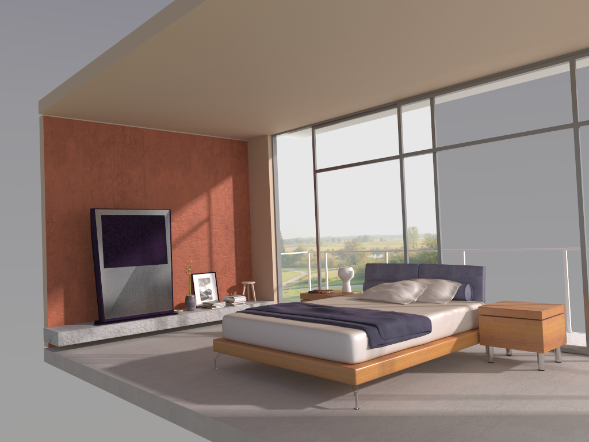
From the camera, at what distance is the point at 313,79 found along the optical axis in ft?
19.3

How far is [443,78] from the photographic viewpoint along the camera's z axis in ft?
19.9

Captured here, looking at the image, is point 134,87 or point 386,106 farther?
point 386,106

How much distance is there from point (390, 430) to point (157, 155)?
5962mm

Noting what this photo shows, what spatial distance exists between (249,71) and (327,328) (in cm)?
292

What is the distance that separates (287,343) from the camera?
179 inches

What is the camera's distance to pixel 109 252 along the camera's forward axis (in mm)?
7043

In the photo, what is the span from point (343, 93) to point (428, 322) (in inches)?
127

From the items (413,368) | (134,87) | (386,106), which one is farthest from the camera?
(386,106)

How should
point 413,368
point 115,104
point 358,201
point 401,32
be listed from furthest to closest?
point 358,201 → point 115,104 → point 413,368 → point 401,32

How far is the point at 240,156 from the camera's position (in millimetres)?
9197

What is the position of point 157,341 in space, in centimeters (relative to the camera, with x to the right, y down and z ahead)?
(-188, 165, 698)

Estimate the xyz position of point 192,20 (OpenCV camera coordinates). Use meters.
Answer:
(-0.84, -1.66, 4.21)

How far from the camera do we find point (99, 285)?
272 inches

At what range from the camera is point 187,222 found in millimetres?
8388

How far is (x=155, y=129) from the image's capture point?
26.5 ft

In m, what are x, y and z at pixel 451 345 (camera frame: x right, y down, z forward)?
(1.49, 1.18, 4.85)

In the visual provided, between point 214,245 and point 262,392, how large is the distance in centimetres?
453

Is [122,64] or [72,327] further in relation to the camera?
[72,327]

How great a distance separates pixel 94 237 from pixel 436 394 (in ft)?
16.2

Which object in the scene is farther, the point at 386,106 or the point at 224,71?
the point at 386,106

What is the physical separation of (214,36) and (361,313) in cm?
286

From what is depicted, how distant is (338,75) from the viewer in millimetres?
5800
